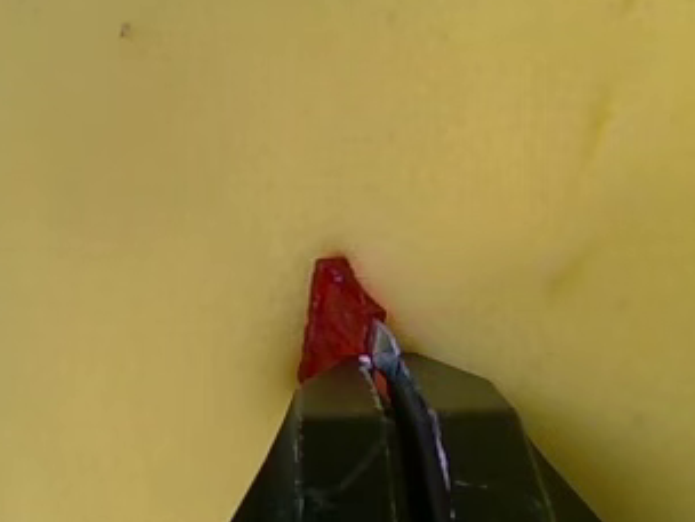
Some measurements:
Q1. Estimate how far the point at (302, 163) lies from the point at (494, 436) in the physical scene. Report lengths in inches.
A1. 2 in

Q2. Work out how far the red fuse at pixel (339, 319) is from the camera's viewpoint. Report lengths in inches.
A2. 4 in

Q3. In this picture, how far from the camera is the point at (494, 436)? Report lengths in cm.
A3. 8 cm

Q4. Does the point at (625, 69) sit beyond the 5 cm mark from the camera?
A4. yes

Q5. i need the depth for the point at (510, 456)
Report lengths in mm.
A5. 78 mm

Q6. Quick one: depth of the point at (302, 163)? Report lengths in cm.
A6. 11 cm

